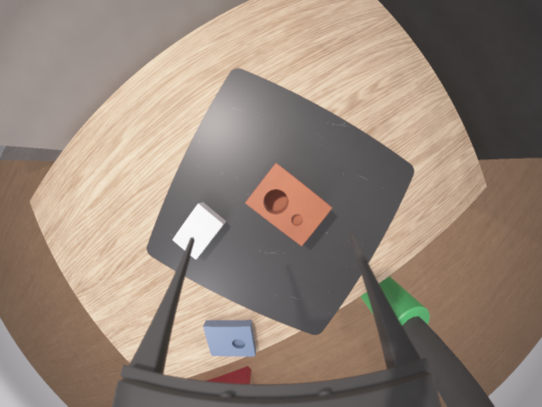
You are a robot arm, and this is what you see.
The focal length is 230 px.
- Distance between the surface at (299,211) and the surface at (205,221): 13.0 cm
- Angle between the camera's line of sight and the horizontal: 84°
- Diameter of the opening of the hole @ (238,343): 2.2 cm
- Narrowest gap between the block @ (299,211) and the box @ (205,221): 4.6 cm
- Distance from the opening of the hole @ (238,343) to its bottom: 0.9 cm
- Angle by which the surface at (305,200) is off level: 0°
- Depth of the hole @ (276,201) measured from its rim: 3.3 cm
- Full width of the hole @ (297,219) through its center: 1.5 cm
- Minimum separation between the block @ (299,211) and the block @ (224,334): 16.3 cm
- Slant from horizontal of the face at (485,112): 90°
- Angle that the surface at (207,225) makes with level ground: 0°
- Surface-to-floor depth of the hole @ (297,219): 0.8 cm
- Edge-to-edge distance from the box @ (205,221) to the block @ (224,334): 12.2 cm
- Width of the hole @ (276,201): 3.1 cm
